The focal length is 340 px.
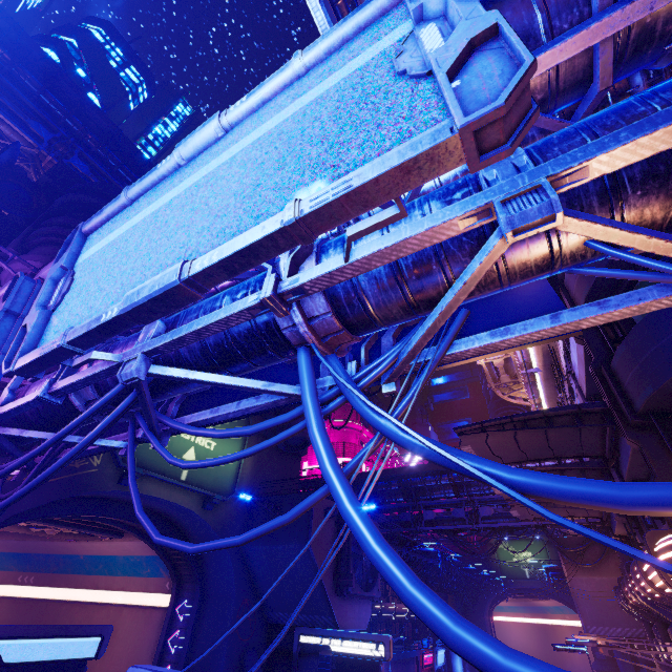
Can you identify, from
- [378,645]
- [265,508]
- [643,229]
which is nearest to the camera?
[643,229]

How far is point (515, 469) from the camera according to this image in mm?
2646

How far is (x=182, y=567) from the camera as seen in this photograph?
2092 centimetres

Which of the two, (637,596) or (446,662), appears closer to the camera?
(637,596)

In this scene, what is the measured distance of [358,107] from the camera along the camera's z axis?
3229 millimetres

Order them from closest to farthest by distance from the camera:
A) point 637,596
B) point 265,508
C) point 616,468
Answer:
point 637,596 → point 616,468 → point 265,508

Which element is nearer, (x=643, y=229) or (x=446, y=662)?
(x=643, y=229)

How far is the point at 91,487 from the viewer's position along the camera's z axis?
1449 cm

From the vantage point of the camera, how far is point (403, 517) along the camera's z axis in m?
32.1

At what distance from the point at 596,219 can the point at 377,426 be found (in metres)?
2.61

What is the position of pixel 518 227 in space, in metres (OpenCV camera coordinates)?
(1.39, -0.83, 2.55)

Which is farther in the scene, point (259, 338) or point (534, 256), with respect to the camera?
point (259, 338)

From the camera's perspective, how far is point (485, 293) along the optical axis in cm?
380

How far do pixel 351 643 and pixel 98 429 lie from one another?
17427mm

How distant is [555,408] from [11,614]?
124 feet

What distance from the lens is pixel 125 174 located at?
38.0 m

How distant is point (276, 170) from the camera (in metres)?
3.55

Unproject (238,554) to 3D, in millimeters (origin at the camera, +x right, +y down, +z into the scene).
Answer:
(-5745, 12950, 19875)

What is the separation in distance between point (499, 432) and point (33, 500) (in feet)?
55.6

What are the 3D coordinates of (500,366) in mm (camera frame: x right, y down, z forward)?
(13266, 2501, 27125)

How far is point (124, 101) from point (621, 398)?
99.5 meters

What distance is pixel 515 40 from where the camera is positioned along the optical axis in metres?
2.21

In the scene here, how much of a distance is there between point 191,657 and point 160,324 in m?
22.6
